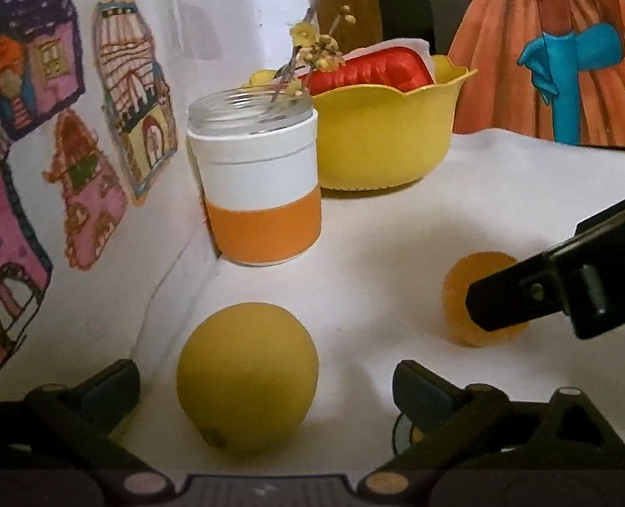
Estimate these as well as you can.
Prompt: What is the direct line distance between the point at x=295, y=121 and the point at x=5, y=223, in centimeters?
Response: Close to 17.5 centimeters.

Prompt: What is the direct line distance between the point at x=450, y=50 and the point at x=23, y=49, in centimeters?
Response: Close to 68.6 centimeters.

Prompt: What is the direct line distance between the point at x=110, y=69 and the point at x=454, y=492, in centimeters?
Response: Close to 19.6 centimeters.

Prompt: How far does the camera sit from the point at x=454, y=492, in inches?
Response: The point at x=454, y=492 sits about 2.1 inches away.

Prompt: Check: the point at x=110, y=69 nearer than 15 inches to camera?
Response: yes

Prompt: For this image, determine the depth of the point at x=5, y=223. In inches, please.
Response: Looks like 3.9 inches.

